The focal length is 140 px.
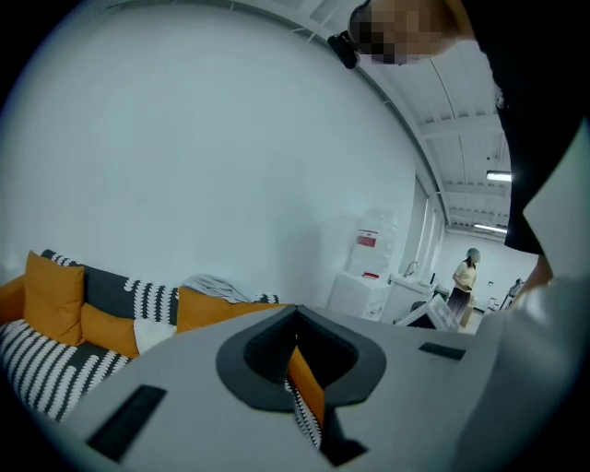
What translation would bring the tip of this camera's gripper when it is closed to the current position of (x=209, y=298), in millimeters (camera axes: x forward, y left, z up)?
(388, 362, -202)

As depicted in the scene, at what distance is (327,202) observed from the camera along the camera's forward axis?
2.803ft

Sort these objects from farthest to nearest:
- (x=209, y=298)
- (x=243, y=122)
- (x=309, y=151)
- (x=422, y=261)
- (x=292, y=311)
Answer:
(x=422, y=261), (x=309, y=151), (x=243, y=122), (x=209, y=298), (x=292, y=311)

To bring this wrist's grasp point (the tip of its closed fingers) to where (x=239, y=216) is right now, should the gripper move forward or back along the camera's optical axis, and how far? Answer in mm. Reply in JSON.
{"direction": "forward", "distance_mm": 519}

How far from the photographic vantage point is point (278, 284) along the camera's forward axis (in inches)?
30.67

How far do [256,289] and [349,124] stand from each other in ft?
4.326

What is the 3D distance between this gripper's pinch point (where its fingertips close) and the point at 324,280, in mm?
896

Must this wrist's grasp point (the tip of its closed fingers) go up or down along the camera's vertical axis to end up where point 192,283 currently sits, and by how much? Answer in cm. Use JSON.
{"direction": "down", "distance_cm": 14.6}

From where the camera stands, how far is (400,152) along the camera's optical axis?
1267 millimetres

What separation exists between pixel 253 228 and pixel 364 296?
74.6 centimetres

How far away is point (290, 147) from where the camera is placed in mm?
689

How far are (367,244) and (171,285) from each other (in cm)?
111.6

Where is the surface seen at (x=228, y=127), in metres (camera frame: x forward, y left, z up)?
(0.527, 0.319, 0.523)

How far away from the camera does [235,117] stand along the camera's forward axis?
531mm

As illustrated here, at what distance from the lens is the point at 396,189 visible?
1.272 m

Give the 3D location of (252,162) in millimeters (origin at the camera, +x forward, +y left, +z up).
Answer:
(614, 208, 361)

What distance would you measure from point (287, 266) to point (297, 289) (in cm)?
17.7

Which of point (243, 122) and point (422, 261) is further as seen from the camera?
point (422, 261)

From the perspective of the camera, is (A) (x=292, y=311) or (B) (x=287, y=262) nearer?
(A) (x=292, y=311)

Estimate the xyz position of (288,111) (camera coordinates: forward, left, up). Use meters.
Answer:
(0.640, 0.040, 0.725)

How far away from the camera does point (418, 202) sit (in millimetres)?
2051

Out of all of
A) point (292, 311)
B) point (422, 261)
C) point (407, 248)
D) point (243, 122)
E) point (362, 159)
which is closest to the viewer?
point (292, 311)

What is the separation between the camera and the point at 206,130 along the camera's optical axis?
485 millimetres

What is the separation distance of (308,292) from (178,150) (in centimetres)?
106.5

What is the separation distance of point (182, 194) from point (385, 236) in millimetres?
1112

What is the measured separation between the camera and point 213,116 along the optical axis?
0.482 m

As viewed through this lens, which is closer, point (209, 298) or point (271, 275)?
point (209, 298)
